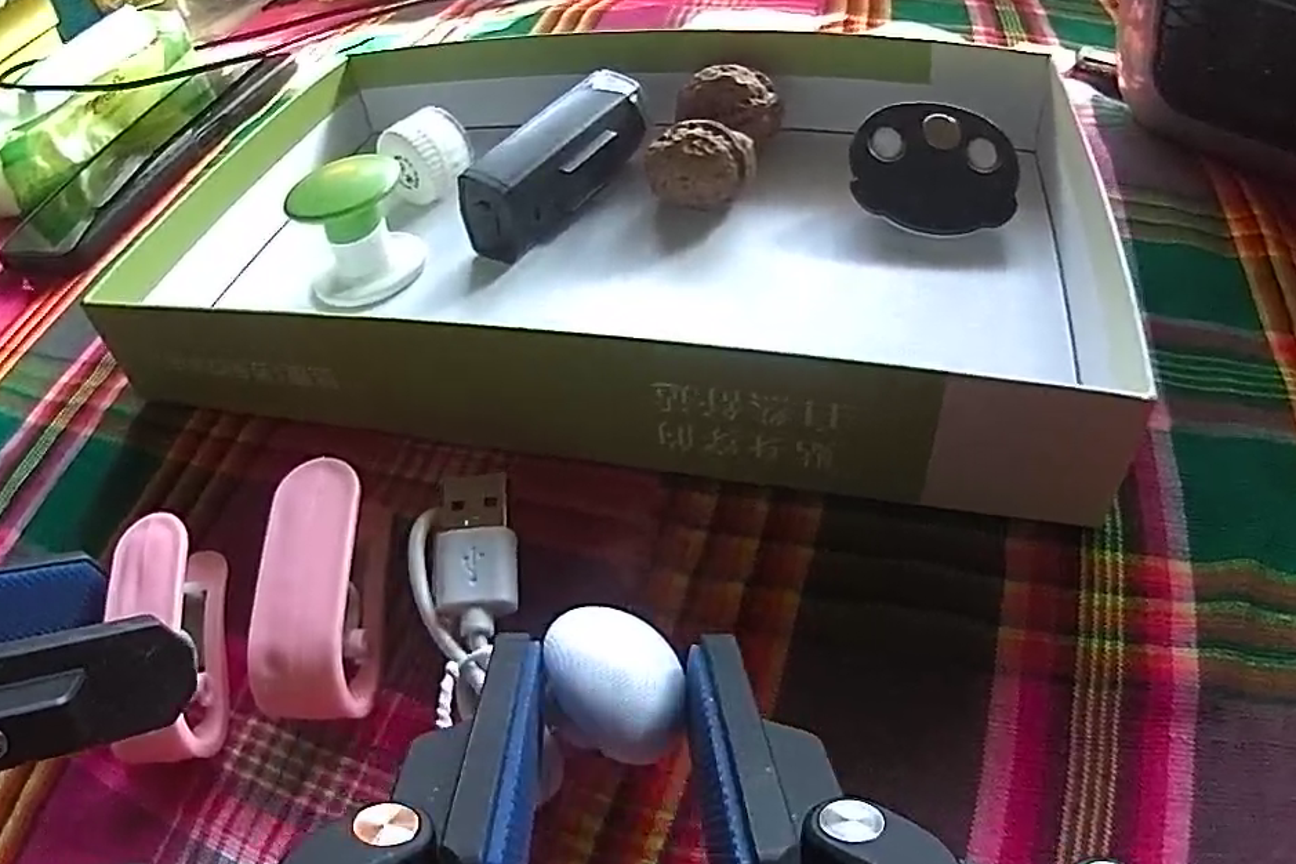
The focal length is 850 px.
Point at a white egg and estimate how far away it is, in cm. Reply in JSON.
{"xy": [614, 676], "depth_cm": 11.4}
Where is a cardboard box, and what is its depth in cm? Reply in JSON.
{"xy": [1022, 427], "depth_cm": 13.1}
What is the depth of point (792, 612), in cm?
14.6
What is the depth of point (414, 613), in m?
0.158
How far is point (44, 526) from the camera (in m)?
0.192
